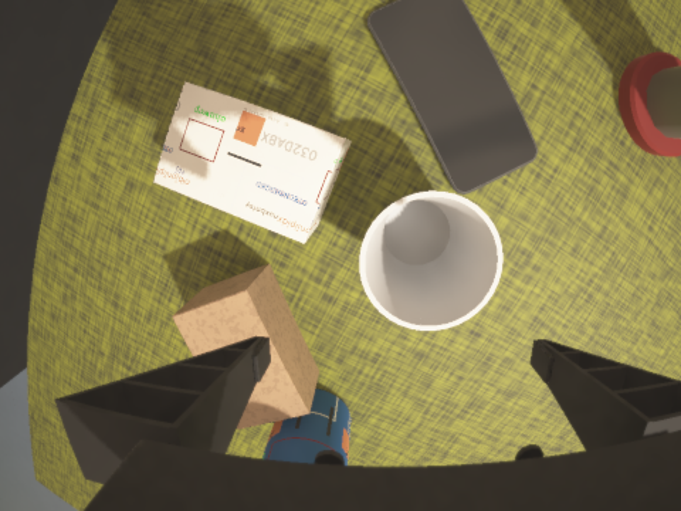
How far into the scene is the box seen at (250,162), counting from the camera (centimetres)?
22.5 cm
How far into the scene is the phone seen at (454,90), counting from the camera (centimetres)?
25.1 cm
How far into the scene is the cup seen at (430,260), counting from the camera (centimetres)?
29.0 cm
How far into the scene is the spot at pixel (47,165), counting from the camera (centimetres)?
49.7 cm
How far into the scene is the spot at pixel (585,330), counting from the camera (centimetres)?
29.8 cm
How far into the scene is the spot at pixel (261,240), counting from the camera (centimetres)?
30.1 cm
